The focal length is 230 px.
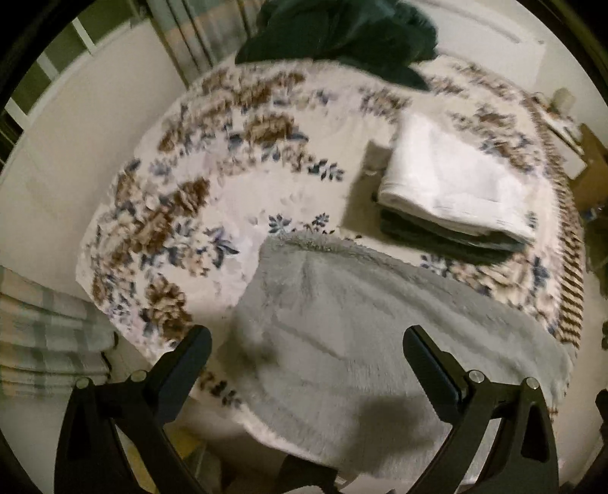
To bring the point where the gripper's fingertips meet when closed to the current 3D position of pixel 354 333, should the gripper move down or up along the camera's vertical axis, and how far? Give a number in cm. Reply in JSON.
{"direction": "down", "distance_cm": 10.2}

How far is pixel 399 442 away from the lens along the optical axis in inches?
12.59

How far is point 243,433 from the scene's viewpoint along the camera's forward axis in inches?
29.70

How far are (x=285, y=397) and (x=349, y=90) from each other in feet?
2.848

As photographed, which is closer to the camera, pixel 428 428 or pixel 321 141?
pixel 428 428

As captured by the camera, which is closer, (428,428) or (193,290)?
(428,428)

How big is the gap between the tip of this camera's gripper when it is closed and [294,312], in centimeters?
30.3

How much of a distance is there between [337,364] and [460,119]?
2.672ft

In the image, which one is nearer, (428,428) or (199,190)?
(428,428)

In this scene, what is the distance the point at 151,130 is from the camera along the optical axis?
71.8cm

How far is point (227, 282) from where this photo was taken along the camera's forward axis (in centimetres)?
46.8

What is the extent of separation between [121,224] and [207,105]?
540mm

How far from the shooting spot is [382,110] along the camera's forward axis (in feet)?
1.836

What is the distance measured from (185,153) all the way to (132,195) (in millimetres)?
239

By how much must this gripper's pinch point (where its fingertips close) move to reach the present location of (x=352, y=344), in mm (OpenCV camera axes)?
(85, 122, 264)

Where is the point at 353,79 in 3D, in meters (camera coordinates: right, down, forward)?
(0.173, -0.634, 0.627)

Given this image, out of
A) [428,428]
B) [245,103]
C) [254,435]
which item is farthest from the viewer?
[245,103]

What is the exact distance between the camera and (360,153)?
0.516 meters

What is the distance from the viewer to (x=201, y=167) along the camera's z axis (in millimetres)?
582

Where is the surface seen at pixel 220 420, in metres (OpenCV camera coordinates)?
(-0.370, 0.711, 0.782)

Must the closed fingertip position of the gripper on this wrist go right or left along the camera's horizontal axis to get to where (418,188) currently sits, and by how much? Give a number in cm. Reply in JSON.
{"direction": "right", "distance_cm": 17.2}

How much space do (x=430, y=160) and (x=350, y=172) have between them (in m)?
0.213

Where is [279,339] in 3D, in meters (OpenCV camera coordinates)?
(-0.047, 0.150, 0.409)

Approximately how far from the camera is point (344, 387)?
1.220ft

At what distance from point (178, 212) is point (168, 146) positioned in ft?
1.077

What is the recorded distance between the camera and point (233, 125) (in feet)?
2.031

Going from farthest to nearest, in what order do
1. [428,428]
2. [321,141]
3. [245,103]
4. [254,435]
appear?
[245,103] > [321,141] > [254,435] > [428,428]
